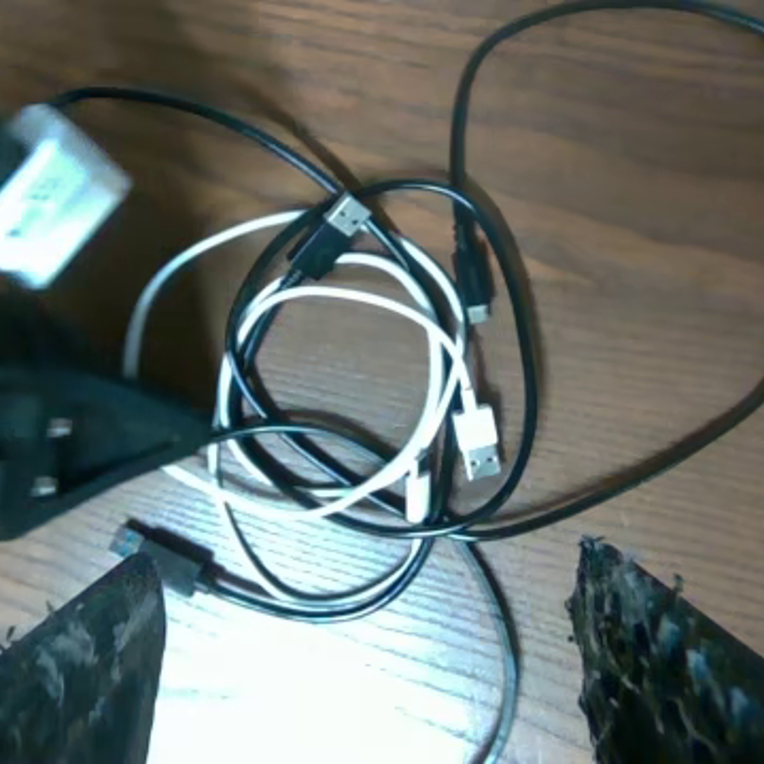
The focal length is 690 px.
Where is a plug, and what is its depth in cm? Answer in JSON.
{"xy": [476, 425], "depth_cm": 25.3}
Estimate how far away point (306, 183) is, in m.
0.265
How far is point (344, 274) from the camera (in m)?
0.264
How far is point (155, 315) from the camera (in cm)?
27.7
